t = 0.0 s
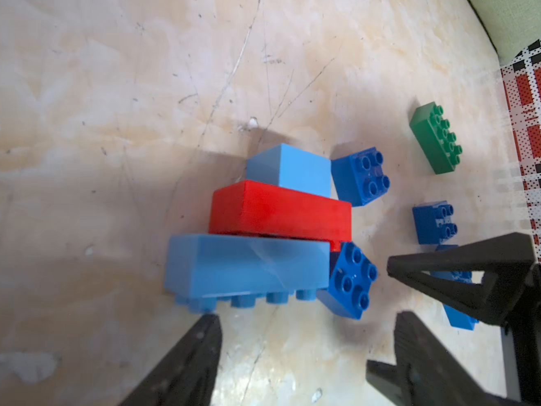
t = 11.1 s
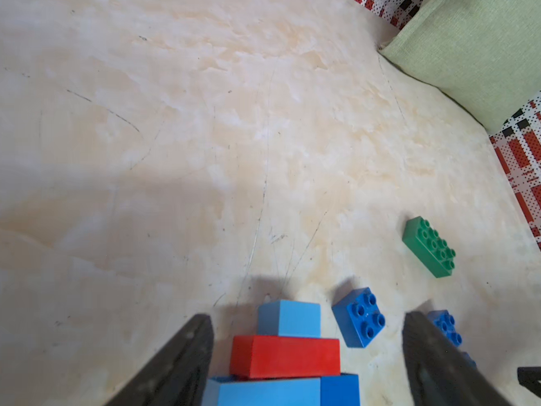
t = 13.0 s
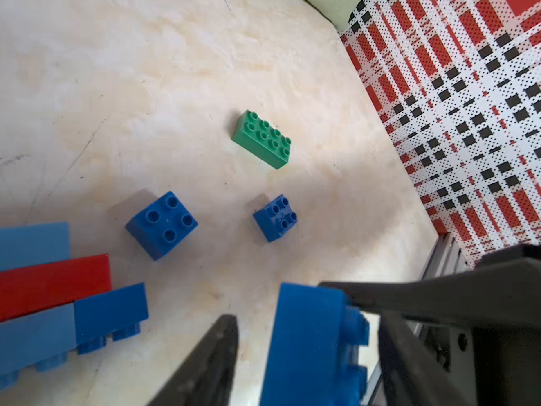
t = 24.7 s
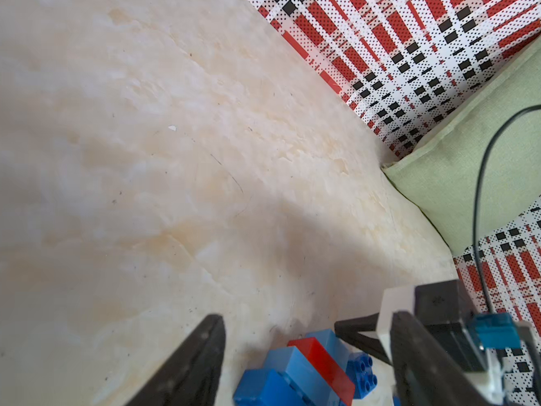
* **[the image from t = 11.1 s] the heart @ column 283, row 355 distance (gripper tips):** 8 cm.
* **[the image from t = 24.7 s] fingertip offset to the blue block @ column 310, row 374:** 0 cm to the right, 15 cm down, 7 cm forward.
